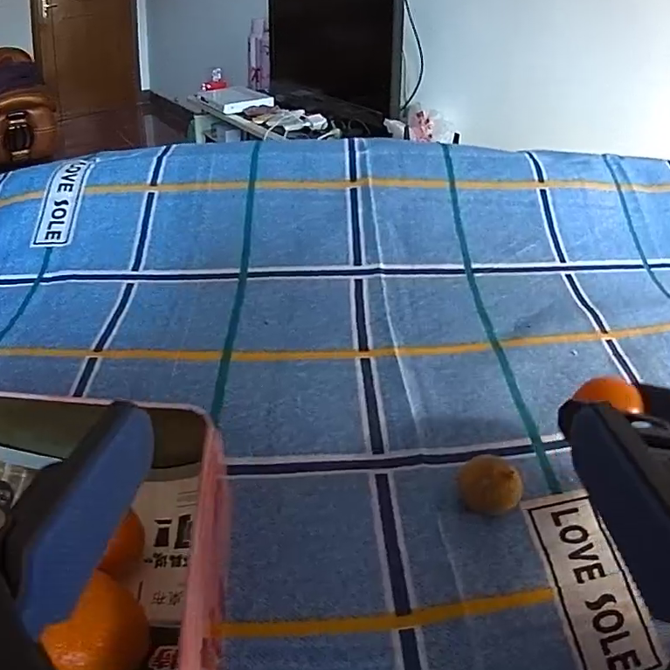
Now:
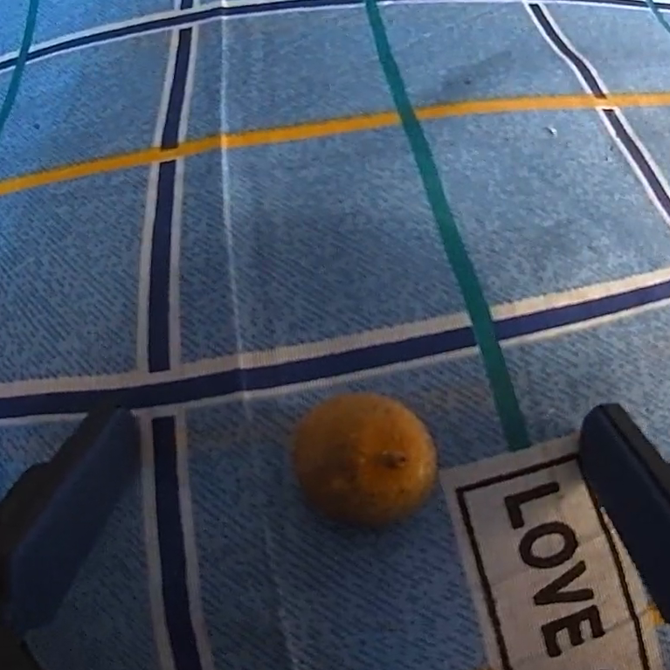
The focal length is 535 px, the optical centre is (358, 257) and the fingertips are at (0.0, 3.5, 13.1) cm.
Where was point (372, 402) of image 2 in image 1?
[495, 460]
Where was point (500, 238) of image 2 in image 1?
[545, 406]
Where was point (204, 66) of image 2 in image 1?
[375, 305]
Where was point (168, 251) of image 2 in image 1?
[375, 401]
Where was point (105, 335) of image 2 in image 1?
[345, 437]
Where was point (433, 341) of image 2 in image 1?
[514, 449]
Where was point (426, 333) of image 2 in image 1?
[511, 446]
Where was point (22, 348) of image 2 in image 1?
[292, 439]
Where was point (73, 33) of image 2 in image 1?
[280, 266]
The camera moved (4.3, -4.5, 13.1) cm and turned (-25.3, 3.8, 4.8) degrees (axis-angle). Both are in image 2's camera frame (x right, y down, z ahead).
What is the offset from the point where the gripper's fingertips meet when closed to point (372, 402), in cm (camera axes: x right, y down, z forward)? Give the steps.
Same point in image 1: (495, 460)
Lens distortion: too large to triangulate
Depth by eye ≈ 9.6 cm
Right of the camera = (x − centre x) × depth / focal length = (372 − 358) × 9.6 / 535 = 0.3 cm
Down from the camera = (y − centre y) × depth / focal length = (402 − 257) × 9.6 / 535 = 2.6 cm
Offset = (right, down, depth) − fingertips = (0.3, 2.6, 9.6) − (0.0, 3.5, 13.1) = (0.3, -0.9, -3.5) cm
Between the fingers? maybe
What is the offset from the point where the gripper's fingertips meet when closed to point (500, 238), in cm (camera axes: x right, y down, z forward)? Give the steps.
Same point in image 1: (545, 406)
Lens distortion: too large to triangulate
Depth by eye ≈ 14.3 cm
Right of the camera = (x − centre x) × depth / focal length = (500 − 358) × 14.3 / 535 = 3.8 cm
Down from the camera = (y − centre y) × depth / focal length = (238 − 257) × 14.3 / 535 = -0.5 cm
Offset = (right, down, depth) − fingertips = (3.8, -0.5, 14.3) − (0.0, 3.5, 13.1) = (3.8, -4.0, 1.2) cm
Between the fingers? no
